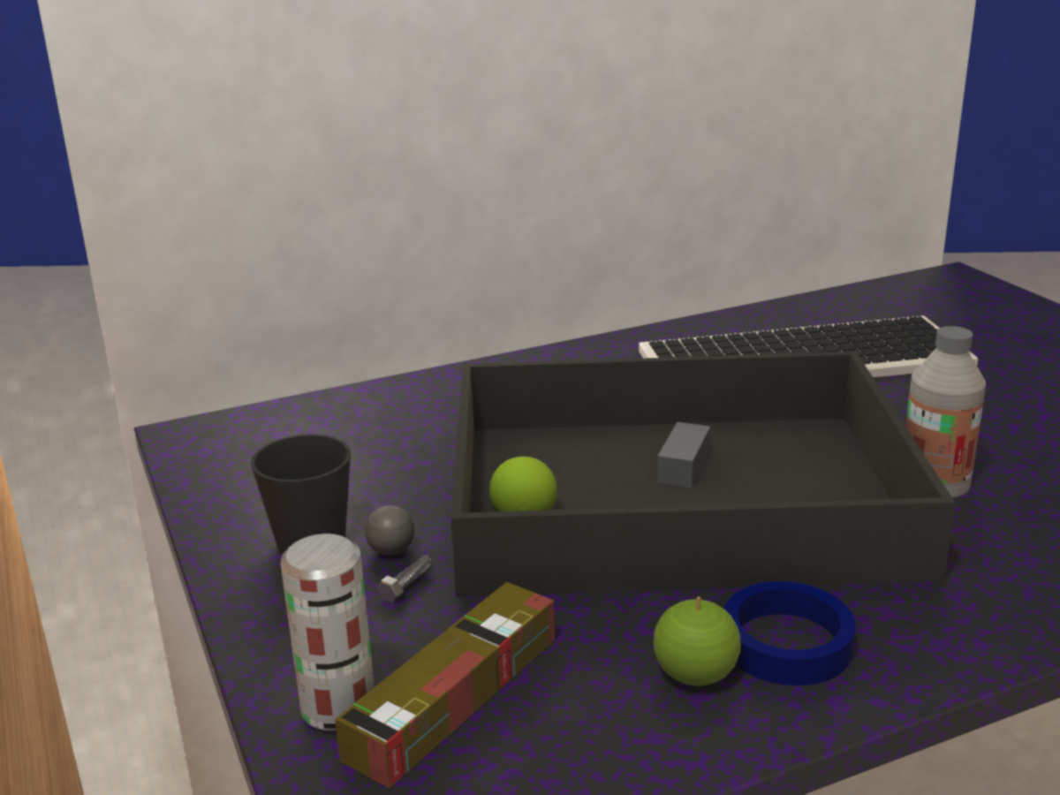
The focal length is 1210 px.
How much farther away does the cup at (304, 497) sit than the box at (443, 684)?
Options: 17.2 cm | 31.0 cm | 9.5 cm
17.2 cm
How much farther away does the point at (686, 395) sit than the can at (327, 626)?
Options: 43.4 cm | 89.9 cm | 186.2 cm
43.4 cm
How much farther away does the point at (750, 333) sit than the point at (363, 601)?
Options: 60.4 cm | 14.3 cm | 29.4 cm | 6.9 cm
60.4 cm
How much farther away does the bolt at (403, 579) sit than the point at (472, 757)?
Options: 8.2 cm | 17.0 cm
17.0 cm
